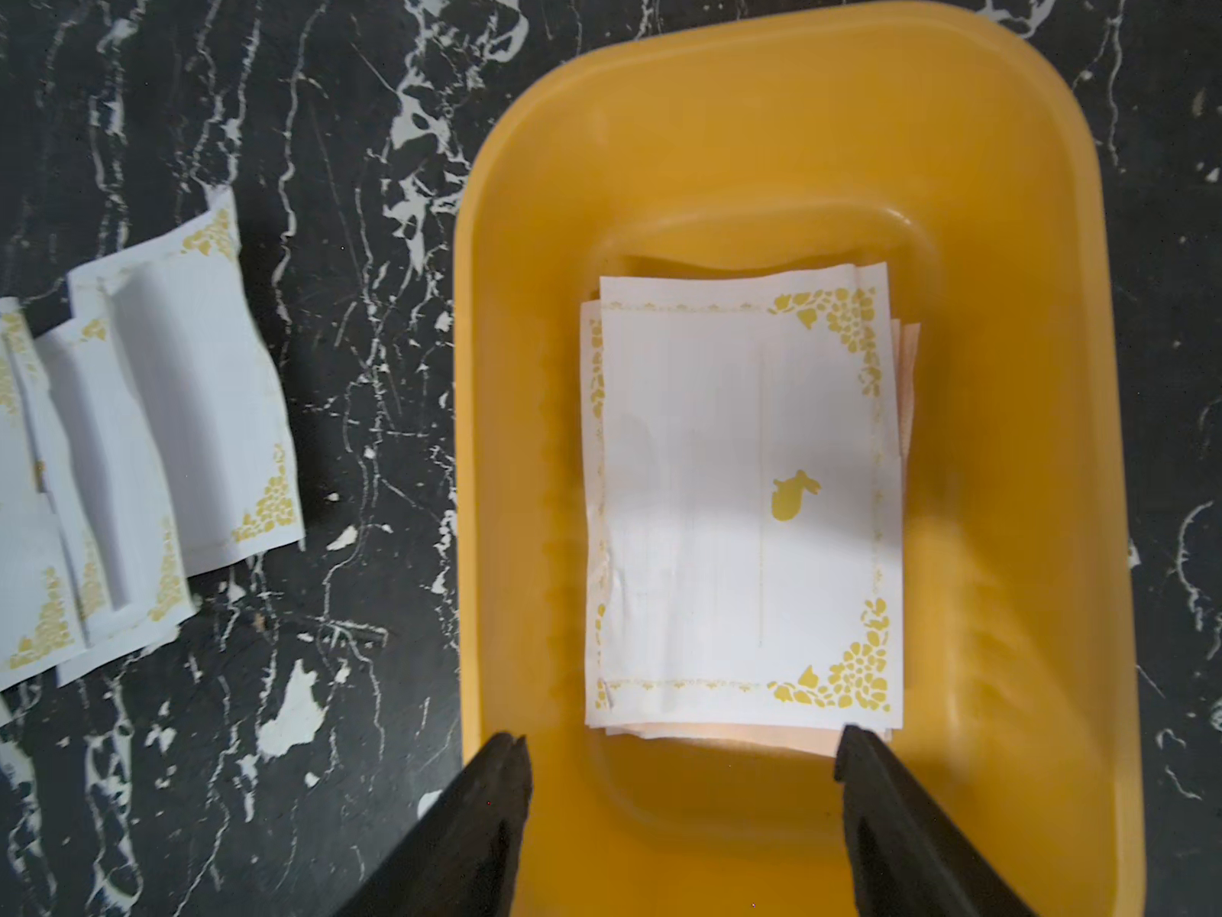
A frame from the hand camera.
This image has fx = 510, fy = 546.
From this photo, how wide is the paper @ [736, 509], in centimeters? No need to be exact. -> 10cm
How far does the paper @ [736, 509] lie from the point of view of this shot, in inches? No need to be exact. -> 7in
